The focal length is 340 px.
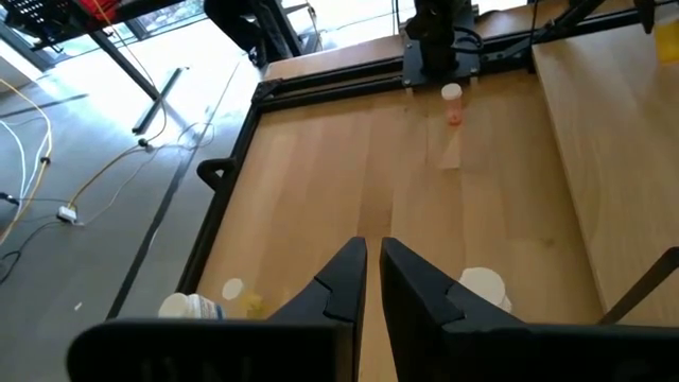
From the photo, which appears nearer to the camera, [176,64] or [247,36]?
[247,36]

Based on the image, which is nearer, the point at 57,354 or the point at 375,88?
the point at 375,88

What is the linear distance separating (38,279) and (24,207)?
3.325ft

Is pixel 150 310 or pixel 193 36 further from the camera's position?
pixel 193 36

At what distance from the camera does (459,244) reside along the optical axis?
0.42 metres

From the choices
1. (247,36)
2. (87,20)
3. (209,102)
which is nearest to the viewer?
(87,20)

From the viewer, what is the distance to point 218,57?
322.8 centimetres

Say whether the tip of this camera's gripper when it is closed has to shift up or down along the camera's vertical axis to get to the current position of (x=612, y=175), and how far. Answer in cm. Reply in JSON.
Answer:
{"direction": "up", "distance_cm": 3.8}

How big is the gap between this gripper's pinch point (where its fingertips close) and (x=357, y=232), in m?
0.38

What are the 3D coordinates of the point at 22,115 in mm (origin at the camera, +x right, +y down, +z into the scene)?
(-3863, -946, 4107)

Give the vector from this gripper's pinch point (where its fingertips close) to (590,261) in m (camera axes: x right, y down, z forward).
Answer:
(0.230, 0.047, 0.219)

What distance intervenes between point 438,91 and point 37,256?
2.92m

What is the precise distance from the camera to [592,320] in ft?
1.08

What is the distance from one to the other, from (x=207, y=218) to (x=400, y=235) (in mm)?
339

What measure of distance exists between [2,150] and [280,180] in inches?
185.23

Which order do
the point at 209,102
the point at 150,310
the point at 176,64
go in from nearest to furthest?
the point at 150,310, the point at 209,102, the point at 176,64

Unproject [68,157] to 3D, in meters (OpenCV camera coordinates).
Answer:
(-2.473, -0.323, 3.066)

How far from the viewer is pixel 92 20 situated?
79.63 inches

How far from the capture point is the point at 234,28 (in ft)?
7.77

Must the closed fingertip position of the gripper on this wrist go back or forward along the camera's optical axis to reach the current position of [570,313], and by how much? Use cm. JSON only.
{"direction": "forward", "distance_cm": 23.0}

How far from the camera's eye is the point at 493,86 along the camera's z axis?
0.55 m

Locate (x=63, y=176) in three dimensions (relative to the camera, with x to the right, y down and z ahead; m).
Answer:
(-2.376, -0.142, 2.889)

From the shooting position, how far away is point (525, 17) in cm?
61.1

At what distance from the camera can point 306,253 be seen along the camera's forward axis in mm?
495

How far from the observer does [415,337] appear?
71 mm

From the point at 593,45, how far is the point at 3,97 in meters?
6.72

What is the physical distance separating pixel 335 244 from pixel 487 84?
0.36 metres
